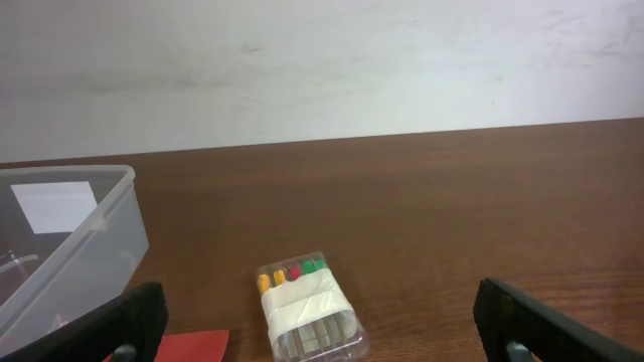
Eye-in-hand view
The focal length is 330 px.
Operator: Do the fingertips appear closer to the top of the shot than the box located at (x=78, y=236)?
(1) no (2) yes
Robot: 1
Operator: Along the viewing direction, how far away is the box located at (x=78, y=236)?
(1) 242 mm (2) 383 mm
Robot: 1
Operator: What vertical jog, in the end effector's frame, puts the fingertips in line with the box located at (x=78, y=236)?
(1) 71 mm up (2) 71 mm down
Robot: 2
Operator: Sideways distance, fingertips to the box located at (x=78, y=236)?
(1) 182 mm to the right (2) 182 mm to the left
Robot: 2
